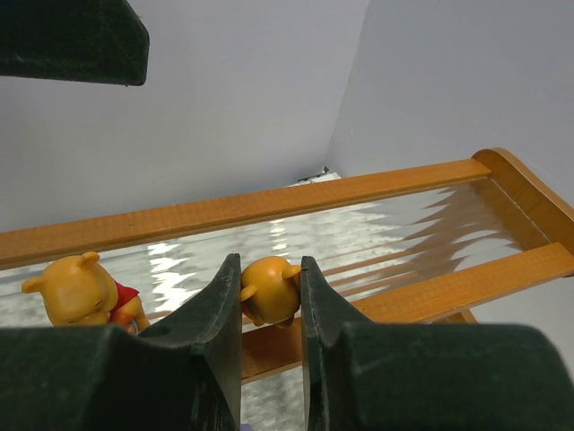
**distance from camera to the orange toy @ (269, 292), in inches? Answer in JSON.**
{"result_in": 4.9}

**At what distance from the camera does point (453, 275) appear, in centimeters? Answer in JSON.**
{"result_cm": 19.6}

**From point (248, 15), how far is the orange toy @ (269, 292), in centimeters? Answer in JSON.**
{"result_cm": 41.3}

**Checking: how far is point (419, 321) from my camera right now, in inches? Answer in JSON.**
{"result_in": 6.9}

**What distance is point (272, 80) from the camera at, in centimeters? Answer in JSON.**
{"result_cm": 51.5}

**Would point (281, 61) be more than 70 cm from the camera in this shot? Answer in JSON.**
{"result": false}

